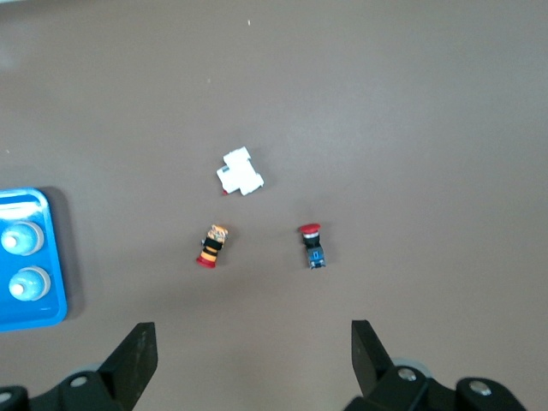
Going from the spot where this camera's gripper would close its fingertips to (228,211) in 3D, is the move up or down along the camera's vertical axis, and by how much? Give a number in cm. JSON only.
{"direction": "up", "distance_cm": 5.0}

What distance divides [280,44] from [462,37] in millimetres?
334

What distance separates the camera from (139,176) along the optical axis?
0.627m

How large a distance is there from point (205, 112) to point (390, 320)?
53.9 centimetres

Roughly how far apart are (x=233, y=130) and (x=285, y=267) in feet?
0.917

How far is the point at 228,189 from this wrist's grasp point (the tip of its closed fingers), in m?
0.447

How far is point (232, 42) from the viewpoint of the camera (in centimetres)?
60.4

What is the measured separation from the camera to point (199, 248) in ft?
2.102

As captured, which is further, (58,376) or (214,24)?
(58,376)

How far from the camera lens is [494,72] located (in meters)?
0.606

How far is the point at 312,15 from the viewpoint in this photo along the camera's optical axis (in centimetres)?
59.9

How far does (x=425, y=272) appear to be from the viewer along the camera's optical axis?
2.114 feet

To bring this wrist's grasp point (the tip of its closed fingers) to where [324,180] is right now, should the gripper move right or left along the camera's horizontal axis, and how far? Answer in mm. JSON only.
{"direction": "right", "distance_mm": 103}

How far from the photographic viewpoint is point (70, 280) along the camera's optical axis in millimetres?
648

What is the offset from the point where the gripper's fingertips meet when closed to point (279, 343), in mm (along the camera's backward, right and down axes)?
(-496, 18, 214)

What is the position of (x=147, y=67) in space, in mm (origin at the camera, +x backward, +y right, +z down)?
(-609, -237, -259)

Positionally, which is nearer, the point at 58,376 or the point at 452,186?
the point at 452,186

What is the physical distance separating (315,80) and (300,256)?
332 millimetres

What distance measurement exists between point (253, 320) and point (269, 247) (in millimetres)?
152

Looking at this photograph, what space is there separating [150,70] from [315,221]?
41.7 centimetres

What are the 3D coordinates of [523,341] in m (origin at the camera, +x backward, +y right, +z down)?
(-0.656, 0.495, 0.269)

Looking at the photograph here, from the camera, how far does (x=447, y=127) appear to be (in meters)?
0.617

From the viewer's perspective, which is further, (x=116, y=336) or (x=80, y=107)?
(x=116, y=336)

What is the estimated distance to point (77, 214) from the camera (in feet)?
2.082

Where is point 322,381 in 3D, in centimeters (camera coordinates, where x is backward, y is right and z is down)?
(-66.8, 9.4, 35.4)
